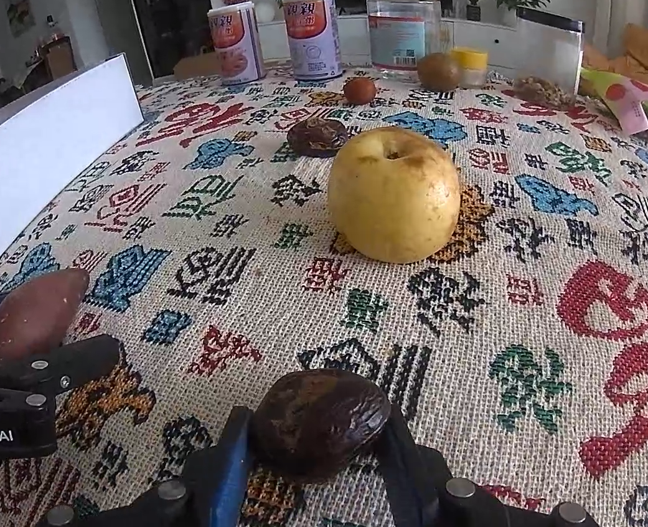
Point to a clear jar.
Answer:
(398, 33)

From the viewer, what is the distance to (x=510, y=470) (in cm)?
10.3

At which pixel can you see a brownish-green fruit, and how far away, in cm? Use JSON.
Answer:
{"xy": [439, 72], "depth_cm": 37.1}

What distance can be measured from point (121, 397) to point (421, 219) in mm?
147

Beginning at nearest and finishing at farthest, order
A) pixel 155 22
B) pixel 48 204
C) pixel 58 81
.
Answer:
pixel 48 204 → pixel 58 81 → pixel 155 22

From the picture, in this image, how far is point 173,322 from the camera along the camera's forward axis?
167mm

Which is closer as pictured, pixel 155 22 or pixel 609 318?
pixel 609 318

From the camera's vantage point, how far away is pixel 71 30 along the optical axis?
2.883 metres

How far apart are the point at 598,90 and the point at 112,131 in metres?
0.578

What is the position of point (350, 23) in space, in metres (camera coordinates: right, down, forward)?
(0.192, -1.715, 2.334)

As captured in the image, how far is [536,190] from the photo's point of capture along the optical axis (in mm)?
226

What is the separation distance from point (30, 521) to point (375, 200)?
0.199 meters

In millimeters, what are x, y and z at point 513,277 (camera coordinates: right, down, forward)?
(92, 4, 170)

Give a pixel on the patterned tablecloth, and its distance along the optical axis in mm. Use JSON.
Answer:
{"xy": [526, 326], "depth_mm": 147}

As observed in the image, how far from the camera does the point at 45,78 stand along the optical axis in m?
2.904

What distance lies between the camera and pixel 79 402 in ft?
0.451

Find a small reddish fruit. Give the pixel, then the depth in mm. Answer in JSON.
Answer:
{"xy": [359, 91], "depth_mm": 352}

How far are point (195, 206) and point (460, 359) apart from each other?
0.625ft

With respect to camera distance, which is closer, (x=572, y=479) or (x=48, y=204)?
(x=572, y=479)

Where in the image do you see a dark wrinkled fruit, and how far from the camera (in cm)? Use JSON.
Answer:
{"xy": [320, 420], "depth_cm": 9.6}

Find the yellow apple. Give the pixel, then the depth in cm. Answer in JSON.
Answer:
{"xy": [395, 195], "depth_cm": 15.4}

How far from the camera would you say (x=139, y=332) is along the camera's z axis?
16.5cm

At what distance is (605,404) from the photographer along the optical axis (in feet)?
0.373
